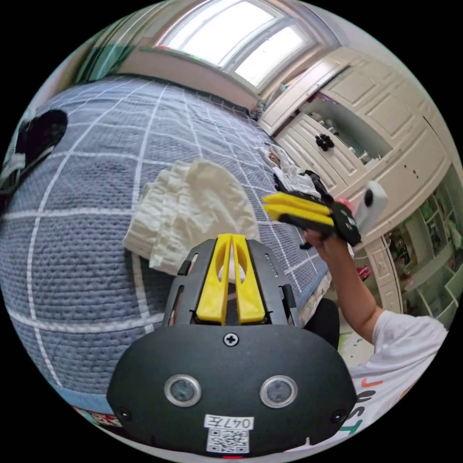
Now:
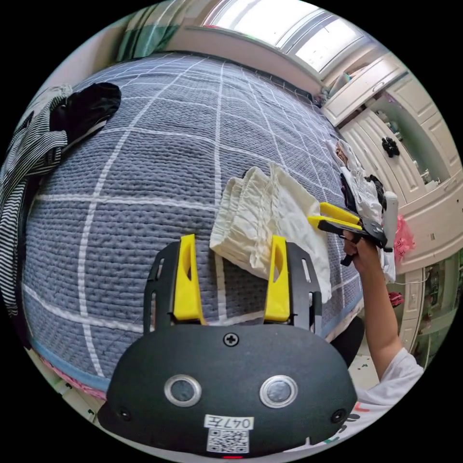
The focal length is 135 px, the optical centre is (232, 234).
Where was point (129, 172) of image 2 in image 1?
[64, 190]
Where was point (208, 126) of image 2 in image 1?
[134, 145]
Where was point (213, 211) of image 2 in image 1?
[130, 215]
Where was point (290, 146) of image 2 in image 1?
[216, 155]
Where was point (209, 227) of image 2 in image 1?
[125, 228]
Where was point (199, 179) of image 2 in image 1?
[119, 190]
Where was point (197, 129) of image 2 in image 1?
[124, 149]
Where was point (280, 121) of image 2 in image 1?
[209, 135]
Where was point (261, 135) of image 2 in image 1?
[186, 148]
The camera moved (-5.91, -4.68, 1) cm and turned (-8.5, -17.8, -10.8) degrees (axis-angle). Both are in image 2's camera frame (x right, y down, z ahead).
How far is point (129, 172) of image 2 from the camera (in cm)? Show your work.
Match in image 1: (64, 190)
Lens distortion: too large to triangulate
Depth by eye ~ 14.5 cm
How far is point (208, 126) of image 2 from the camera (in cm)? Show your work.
Match in image 1: (134, 145)
Lens distortion: too large to triangulate
Depth by eye ~ 23.5 cm
